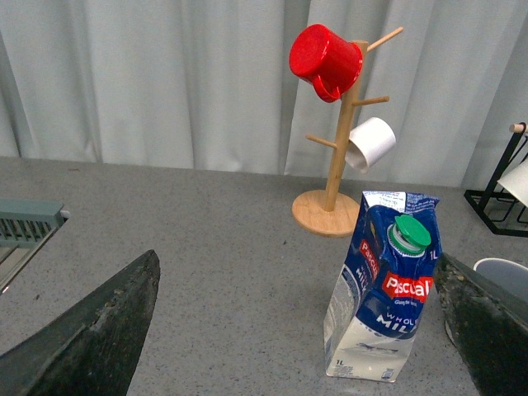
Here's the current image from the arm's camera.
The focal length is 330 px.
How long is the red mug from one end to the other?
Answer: 9.4 centimeters.
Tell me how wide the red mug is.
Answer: 6.6 centimeters.
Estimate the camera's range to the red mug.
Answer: 39.6 centimeters.
